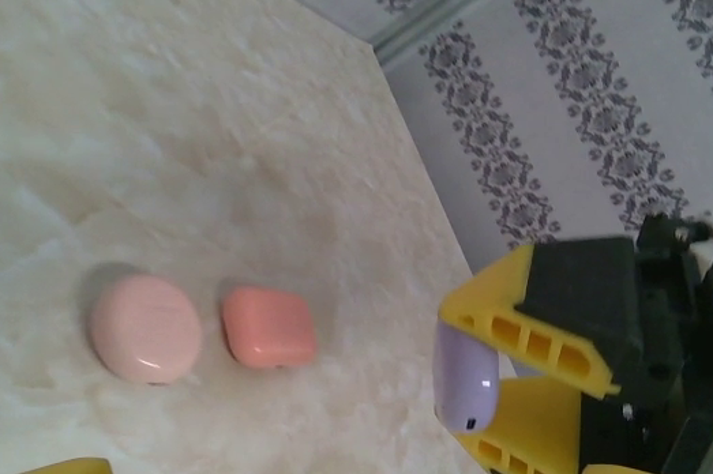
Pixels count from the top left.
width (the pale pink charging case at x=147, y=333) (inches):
2
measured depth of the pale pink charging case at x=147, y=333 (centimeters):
22
